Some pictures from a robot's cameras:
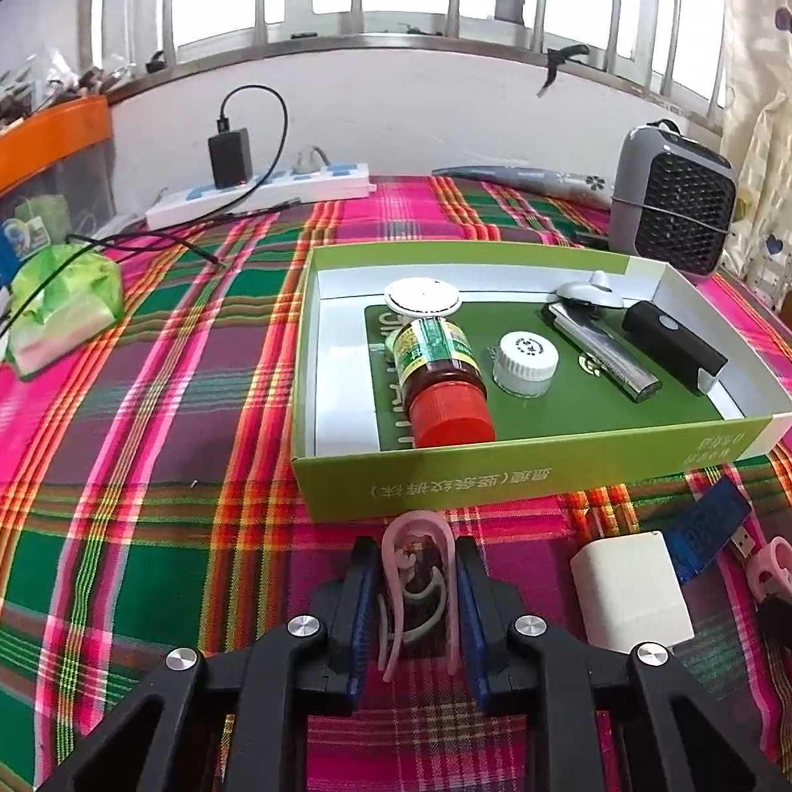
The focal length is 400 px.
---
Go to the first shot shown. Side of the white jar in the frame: right.
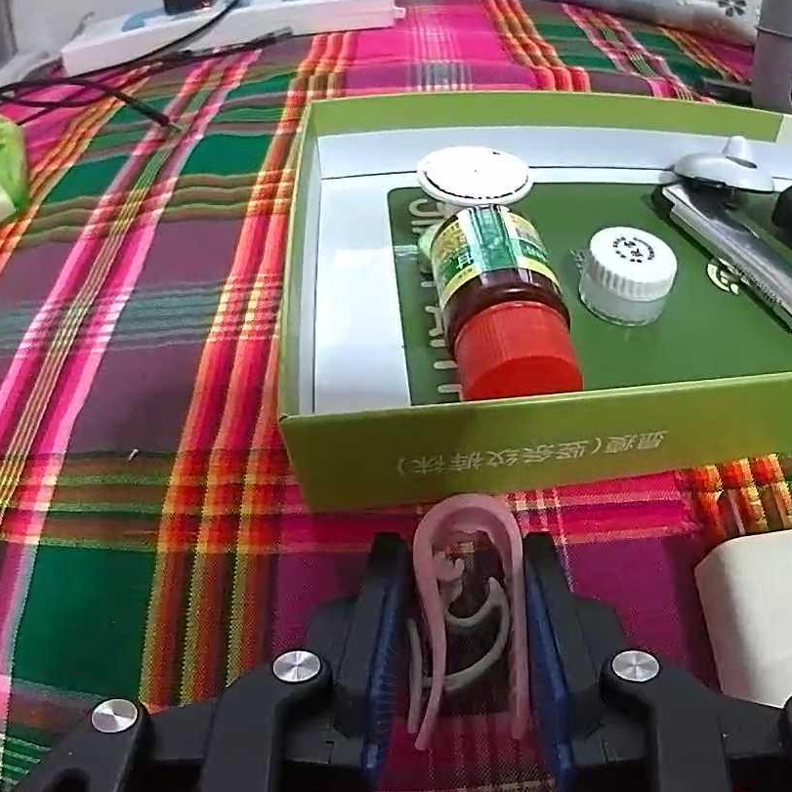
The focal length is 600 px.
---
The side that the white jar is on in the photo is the right.
